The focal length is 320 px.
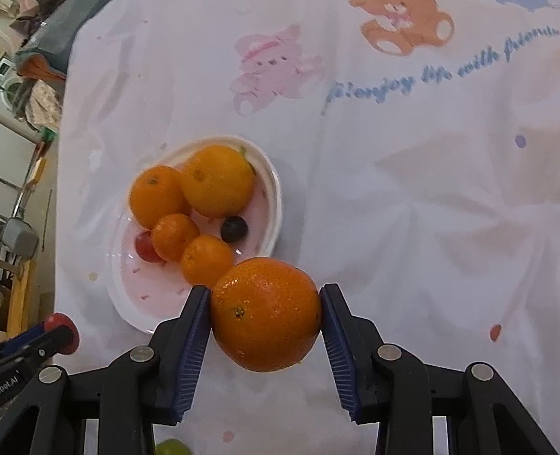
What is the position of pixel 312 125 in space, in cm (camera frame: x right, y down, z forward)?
(2.9, -9.1, 27.6)

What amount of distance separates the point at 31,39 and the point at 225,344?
0.63 m

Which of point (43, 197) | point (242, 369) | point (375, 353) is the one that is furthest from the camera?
point (43, 197)

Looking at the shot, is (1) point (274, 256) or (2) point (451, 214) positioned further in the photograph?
(1) point (274, 256)

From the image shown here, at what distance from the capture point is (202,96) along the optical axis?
0.36 meters

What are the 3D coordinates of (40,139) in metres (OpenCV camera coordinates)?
(-2.046, -0.734, 2.096)

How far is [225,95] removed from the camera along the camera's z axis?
34.7 centimetres

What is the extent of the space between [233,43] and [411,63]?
24.5 cm

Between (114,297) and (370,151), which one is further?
(114,297)

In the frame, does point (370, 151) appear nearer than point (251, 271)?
No

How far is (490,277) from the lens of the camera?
167 mm

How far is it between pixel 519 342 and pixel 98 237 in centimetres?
40.3

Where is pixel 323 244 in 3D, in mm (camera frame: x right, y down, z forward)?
(31, 12, 227)

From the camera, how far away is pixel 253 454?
180mm

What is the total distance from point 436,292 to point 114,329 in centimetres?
28.9

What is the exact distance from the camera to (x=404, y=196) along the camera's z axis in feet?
0.71

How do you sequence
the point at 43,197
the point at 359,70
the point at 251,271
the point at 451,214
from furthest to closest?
the point at 43,197 → the point at 359,70 → the point at 451,214 → the point at 251,271

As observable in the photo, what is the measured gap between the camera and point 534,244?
0.522ft

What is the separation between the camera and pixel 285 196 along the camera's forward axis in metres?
0.26

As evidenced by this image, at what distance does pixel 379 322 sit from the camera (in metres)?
0.19

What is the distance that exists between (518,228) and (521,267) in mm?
26

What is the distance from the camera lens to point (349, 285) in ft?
0.69

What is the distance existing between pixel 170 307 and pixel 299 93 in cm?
23.9
